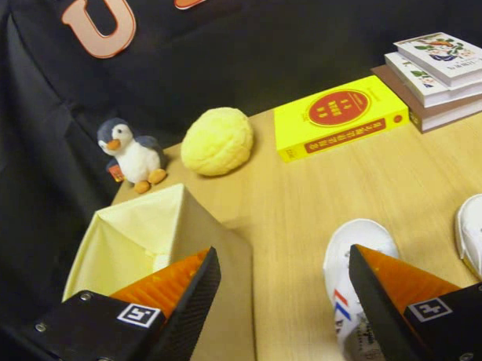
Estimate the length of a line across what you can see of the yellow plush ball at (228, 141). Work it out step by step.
True span ≈ 15.0 cm
Opposite edges: (183, 141), (253, 141)
Span in the image = 253 − 183 = 70 px
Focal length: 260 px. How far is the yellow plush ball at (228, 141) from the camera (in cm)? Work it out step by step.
Distance = focal length × true span / span in the image = 260 × 15.0 / 70 = 55.7 cm
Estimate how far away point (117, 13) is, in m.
0.614
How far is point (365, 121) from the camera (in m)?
0.475
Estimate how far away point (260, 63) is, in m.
0.733
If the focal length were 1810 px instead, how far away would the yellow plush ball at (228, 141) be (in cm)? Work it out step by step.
Distance = focal length × true span / span in the image = 1810 × 15.0 / 70 = 387.9 cm
